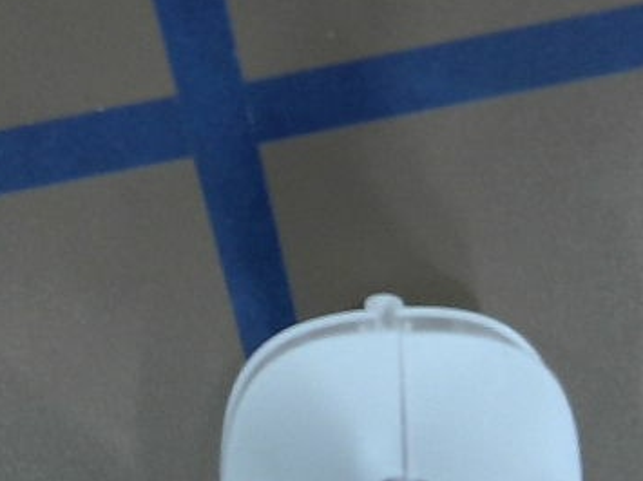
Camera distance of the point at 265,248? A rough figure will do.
About 14 centimetres from the camera.

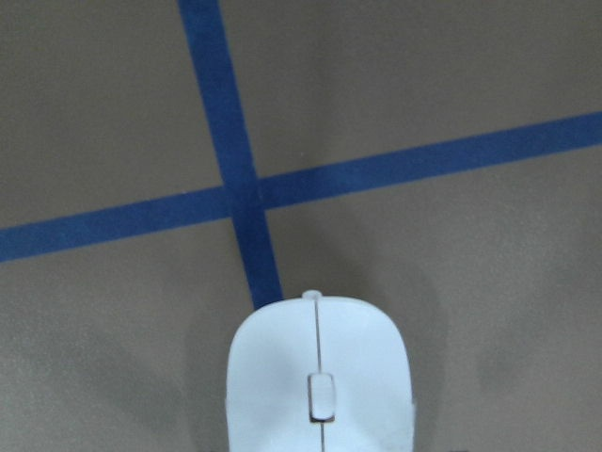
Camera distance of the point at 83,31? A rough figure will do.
About 11 centimetres from the camera.

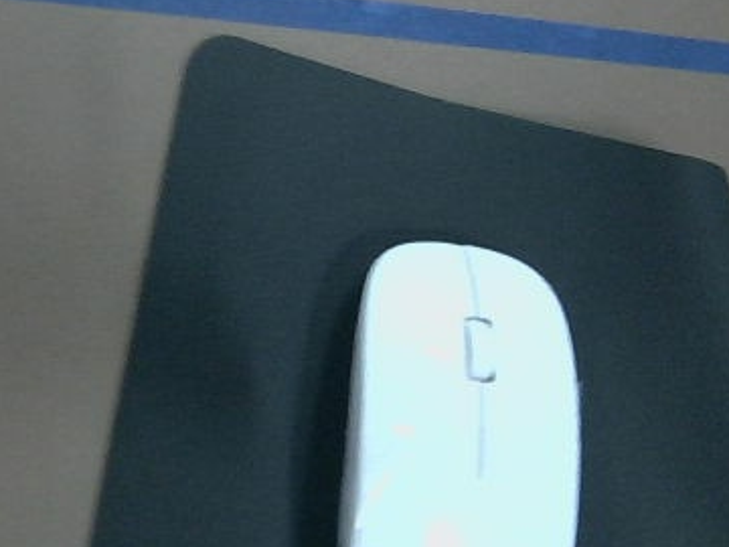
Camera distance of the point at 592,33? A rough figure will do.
About 27 centimetres from the camera.

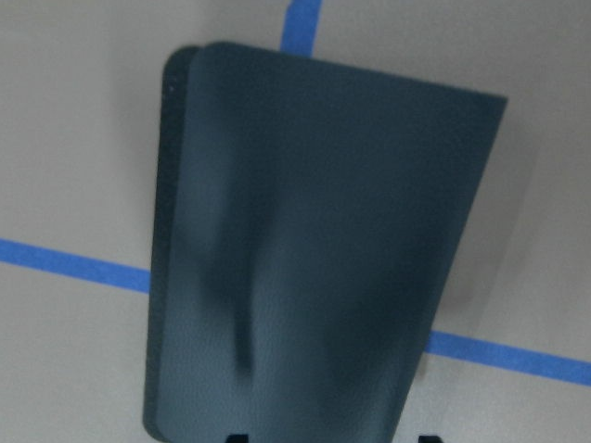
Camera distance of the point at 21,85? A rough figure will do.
About 15 centimetres from the camera.

